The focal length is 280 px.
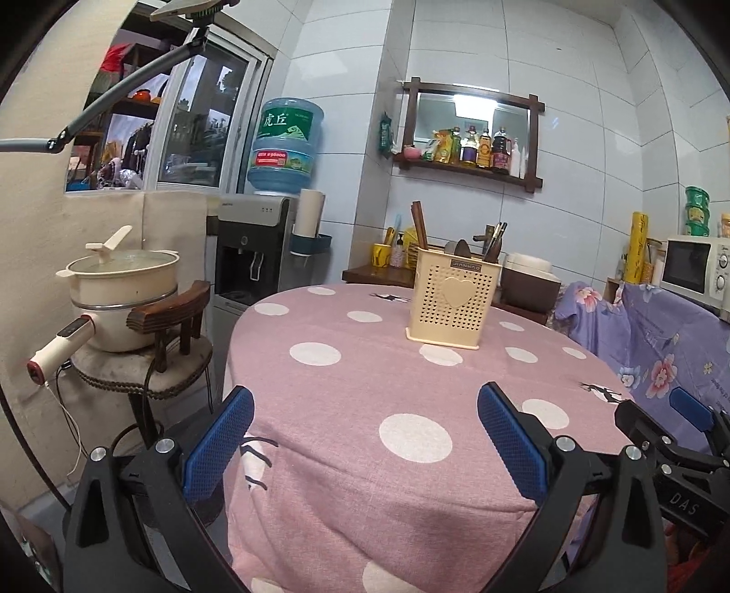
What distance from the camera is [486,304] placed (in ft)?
1.445

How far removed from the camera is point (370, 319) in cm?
54.5

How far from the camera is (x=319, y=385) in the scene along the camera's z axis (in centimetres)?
30.0

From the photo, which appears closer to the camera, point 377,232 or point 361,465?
point 361,465

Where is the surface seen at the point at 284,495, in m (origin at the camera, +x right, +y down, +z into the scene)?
(-0.068, 0.158, 0.187)

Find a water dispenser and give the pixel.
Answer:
(256,255)

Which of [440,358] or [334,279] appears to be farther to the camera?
[334,279]

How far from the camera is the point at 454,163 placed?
1.178 metres

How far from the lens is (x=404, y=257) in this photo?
4.270 feet

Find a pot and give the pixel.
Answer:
[121,287]

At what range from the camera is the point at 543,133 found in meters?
1.029

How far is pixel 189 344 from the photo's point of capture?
1.615ft

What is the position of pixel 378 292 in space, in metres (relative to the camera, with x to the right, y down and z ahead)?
(0.034, -0.038, 0.782)

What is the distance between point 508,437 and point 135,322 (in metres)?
0.494

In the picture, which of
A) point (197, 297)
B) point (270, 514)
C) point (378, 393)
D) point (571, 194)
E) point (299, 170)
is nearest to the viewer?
point (270, 514)

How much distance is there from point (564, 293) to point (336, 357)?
924 mm

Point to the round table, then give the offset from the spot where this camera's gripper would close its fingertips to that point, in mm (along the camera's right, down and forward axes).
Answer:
(365,378), offset (0, 53, 199)

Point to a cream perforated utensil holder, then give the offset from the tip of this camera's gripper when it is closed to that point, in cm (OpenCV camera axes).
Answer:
(450, 297), offset (13.7, -4.9, 31.0)

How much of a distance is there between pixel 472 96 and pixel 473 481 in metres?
1.622

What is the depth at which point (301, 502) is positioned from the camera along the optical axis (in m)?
0.182

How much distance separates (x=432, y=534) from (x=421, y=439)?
0.096m
